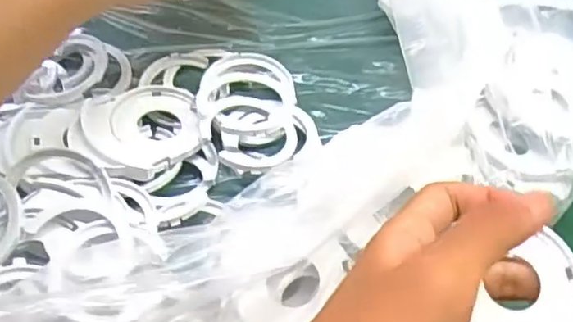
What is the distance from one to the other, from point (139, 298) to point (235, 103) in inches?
4.68

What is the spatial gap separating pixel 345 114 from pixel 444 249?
0.162 meters

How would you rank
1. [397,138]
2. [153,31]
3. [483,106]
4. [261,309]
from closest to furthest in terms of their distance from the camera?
[261,309], [397,138], [483,106], [153,31]

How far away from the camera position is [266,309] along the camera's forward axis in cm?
26.0

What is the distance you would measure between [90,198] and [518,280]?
186mm

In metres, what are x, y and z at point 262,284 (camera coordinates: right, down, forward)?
(-0.010, 0.053, 0.266)

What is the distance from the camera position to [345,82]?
0.357 metres

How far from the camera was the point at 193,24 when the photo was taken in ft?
1.216

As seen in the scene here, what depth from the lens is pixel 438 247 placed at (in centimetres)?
19.3

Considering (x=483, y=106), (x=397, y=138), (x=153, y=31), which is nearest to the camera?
(x=397, y=138)

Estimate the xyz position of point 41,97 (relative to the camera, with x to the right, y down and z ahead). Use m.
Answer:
(-0.124, -0.032, 0.312)

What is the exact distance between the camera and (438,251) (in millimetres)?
192

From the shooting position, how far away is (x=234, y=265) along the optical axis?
0.270m

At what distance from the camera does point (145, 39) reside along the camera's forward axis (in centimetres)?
36.0

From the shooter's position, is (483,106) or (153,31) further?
(153,31)

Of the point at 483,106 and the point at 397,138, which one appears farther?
the point at 483,106

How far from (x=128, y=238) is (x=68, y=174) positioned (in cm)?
4.5

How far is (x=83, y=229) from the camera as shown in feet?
0.894

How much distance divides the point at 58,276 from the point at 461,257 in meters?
0.162

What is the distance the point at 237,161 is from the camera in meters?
0.298

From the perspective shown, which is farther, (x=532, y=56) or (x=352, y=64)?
(x=352, y=64)

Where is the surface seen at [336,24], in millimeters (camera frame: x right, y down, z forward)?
(31, -84, 380)

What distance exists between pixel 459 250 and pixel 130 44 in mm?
238
